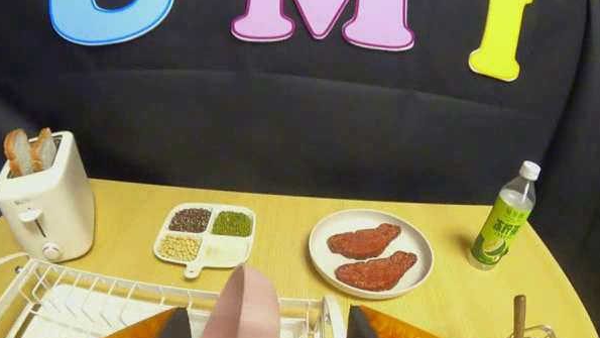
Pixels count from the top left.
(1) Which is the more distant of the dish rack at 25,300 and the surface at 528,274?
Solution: surface at 528,274
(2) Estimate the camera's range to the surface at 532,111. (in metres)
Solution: 0.687
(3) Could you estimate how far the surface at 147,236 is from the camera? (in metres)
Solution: 0.499
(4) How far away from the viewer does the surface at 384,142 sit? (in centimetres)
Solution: 68.8
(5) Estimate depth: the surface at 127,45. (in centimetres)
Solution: 52.4
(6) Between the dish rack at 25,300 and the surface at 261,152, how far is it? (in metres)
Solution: 0.547
